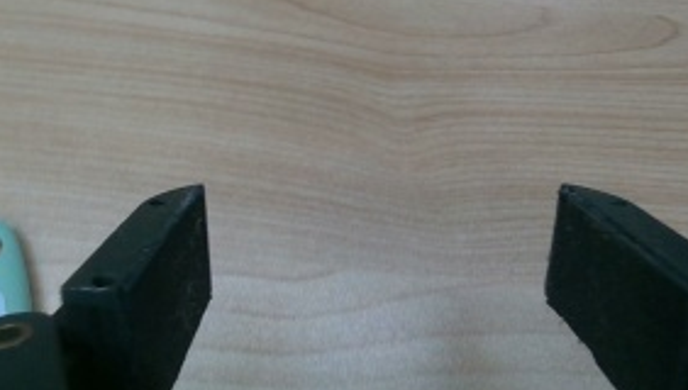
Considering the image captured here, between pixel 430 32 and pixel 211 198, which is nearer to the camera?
pixel 211 198

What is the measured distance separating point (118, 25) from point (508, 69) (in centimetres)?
12.8

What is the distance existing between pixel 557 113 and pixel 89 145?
14.1 centimetres

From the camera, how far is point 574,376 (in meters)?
0.13

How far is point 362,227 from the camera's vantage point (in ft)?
0.48

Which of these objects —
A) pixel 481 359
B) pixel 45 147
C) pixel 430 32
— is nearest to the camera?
pixel 481 359

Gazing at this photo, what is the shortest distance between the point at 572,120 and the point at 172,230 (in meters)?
0.13

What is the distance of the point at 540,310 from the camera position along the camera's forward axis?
138 millimetres

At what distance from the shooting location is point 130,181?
149 mm

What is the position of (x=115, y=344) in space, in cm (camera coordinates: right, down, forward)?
(-2.8, 1.9, 6.5)

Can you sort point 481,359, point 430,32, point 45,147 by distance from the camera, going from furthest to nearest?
point 430,32 > point 45,147 > point 481,359

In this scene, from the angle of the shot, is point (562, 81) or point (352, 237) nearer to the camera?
point (352, 237)

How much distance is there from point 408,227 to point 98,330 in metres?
0.10

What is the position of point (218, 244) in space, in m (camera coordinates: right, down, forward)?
(-0.034, 0.013, 0.142)

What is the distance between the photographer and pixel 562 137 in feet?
0.52

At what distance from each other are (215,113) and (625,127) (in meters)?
0.12

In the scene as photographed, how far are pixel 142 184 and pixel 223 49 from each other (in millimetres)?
51

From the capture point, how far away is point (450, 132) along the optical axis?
0.16 m

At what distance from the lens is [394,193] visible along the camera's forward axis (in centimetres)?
15.0

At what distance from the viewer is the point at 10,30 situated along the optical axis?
169mm

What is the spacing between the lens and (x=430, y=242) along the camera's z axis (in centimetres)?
14.5

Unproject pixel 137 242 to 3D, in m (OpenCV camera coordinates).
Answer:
(-0.029, 0.007, 0.075)

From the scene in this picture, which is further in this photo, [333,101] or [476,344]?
[333,101]
